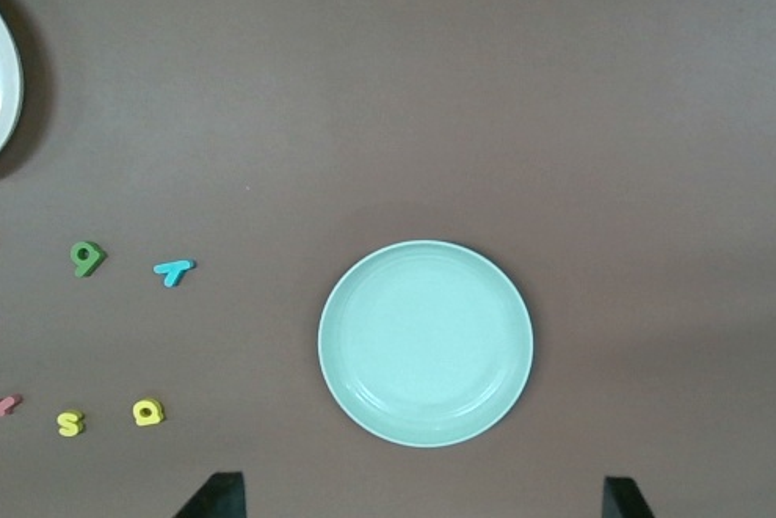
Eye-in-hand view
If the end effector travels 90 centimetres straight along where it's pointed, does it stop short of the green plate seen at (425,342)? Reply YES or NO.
NO
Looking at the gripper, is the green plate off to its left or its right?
Left
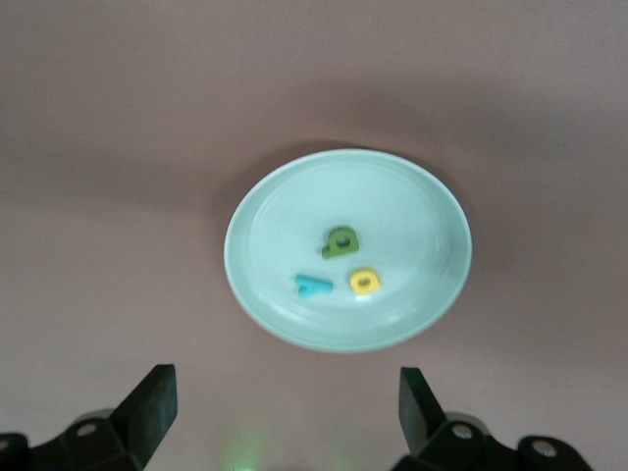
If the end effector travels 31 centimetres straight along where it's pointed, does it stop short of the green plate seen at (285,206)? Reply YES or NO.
NO
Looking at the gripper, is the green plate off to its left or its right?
Left
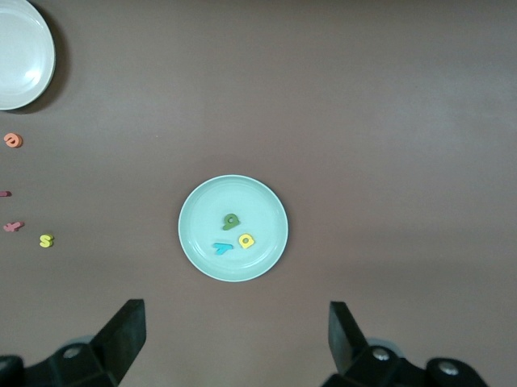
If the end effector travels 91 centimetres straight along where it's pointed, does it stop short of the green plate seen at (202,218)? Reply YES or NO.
NO
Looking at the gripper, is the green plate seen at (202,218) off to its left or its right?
Left
